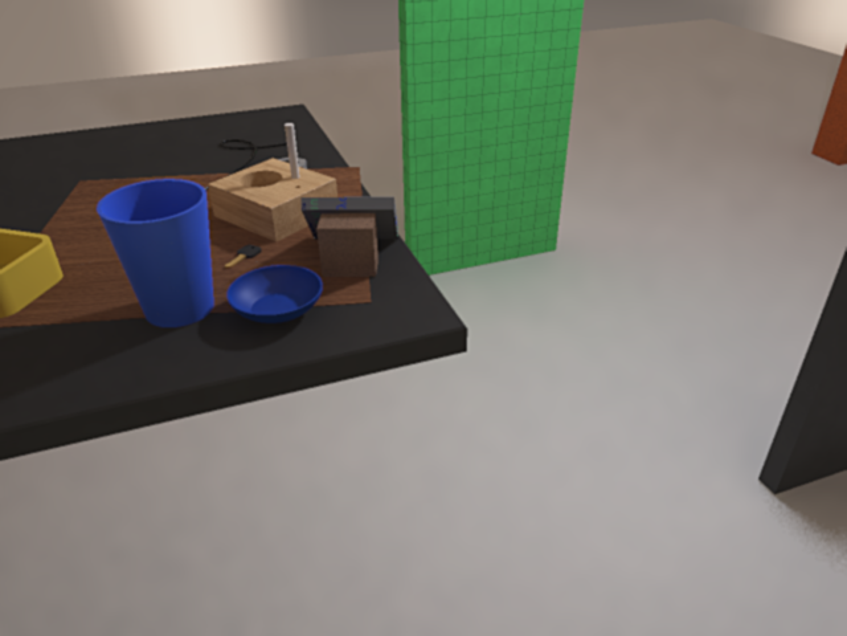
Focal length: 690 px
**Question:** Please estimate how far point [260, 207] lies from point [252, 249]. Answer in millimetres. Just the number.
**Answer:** 47

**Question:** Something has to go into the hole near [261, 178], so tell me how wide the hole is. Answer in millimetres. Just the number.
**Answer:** 48

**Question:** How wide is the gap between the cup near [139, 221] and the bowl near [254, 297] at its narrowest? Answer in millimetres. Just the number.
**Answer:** 16

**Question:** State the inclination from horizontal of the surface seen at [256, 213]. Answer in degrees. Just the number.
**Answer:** 90

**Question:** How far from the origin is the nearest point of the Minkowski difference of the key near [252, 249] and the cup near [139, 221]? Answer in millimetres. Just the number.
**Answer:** 45

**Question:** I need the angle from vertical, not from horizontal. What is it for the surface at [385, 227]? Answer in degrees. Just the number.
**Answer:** 41

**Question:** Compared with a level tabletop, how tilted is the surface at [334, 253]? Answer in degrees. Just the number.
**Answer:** 90

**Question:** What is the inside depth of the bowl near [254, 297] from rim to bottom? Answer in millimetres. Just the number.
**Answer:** 20

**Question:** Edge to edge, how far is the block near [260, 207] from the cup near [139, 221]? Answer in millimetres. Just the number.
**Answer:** 107

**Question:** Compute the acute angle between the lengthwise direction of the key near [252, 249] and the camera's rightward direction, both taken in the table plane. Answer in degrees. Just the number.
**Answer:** 63

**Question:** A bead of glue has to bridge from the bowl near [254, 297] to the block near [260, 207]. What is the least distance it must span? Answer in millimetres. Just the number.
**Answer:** 91

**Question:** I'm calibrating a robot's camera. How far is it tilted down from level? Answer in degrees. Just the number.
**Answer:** 34

